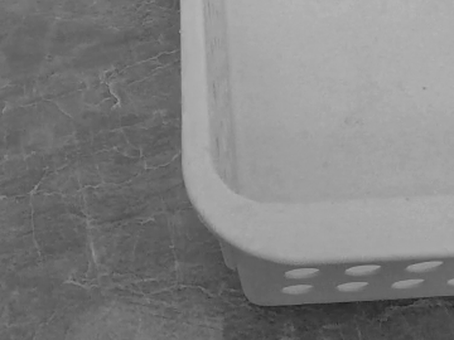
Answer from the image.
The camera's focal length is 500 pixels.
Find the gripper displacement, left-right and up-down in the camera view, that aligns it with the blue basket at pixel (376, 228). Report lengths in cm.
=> right 2.6 and up 1.9
